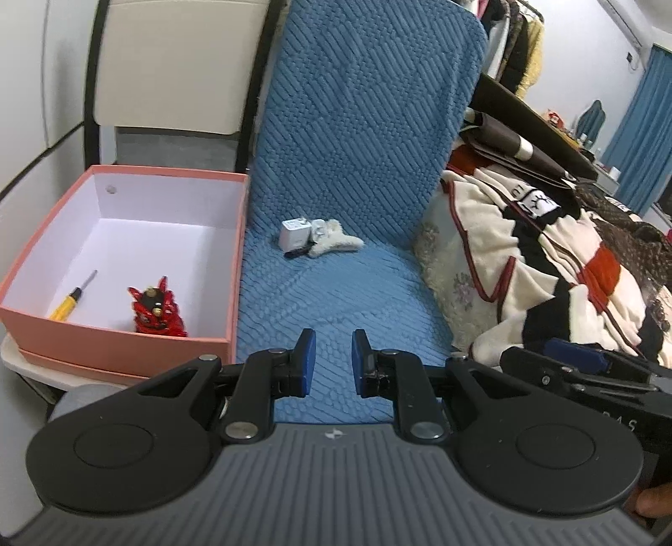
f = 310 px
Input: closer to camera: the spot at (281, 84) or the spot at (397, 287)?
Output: The spot at (281, 84)
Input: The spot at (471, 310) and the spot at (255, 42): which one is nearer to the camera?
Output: The spot at (255, 42)
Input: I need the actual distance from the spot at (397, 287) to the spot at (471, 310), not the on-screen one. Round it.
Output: Approx. 0.15 m
